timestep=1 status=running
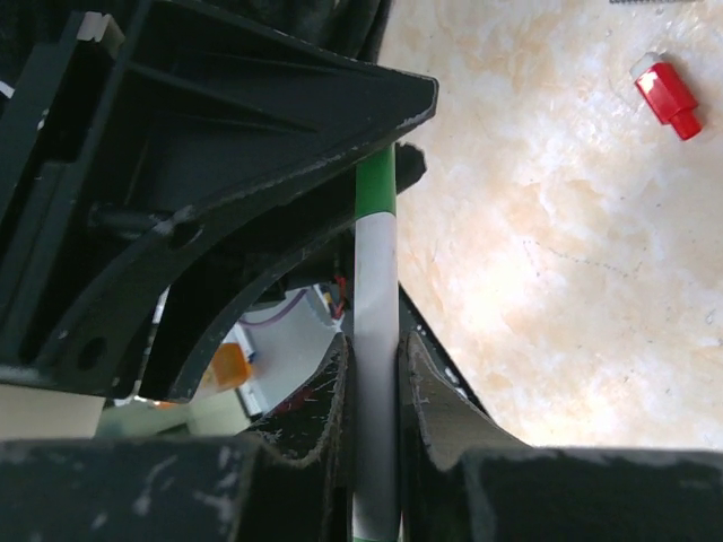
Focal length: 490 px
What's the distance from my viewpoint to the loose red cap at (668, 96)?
approx. 20.5 centimetres

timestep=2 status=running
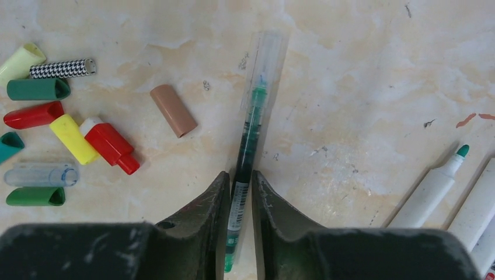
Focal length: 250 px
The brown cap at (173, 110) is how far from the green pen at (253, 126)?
approx. 4.5 centimetres

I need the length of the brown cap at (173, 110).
approx. 3.1 centimetres

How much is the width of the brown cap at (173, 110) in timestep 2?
approx. 1.3 centimetres

